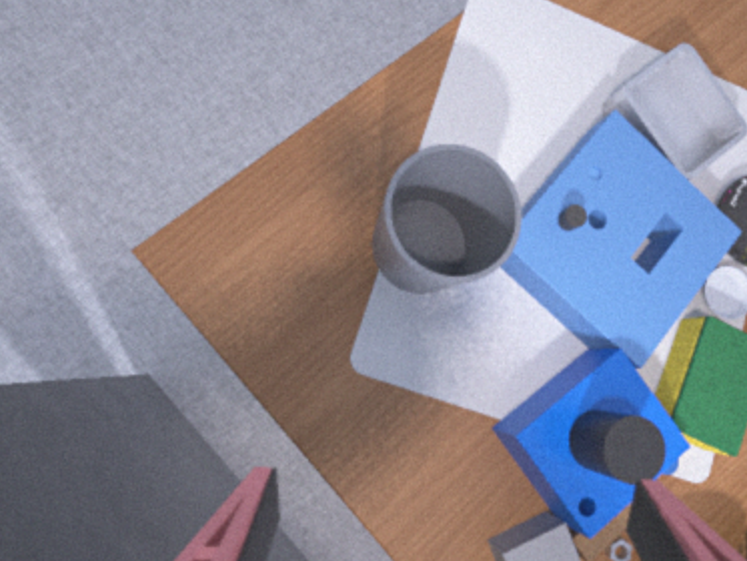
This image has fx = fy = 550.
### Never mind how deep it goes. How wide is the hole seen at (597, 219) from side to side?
1.7 centimeters

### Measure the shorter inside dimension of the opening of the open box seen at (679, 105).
7.9 centimeters

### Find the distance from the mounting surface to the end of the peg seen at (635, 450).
5.2 centimeters

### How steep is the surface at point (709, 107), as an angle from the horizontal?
89 deg

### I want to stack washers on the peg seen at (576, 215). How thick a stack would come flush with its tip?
1.4 centimeters

